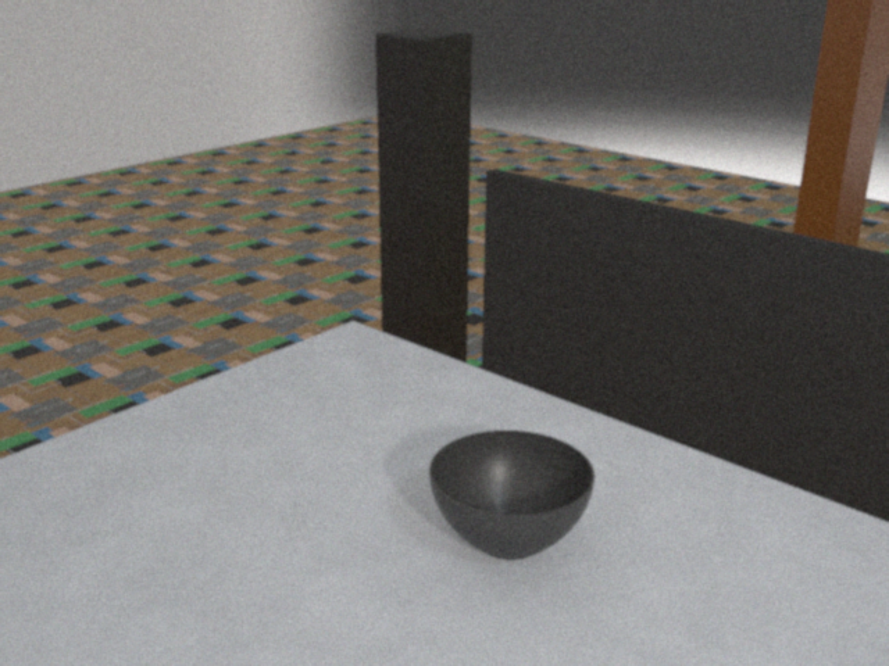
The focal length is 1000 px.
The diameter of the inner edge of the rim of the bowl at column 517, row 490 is 12.8 cm.
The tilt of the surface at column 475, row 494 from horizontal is 51 deg.
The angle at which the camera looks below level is 23 deg.
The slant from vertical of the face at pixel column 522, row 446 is 11 deg.
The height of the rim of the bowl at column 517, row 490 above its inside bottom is 6.2 cm.
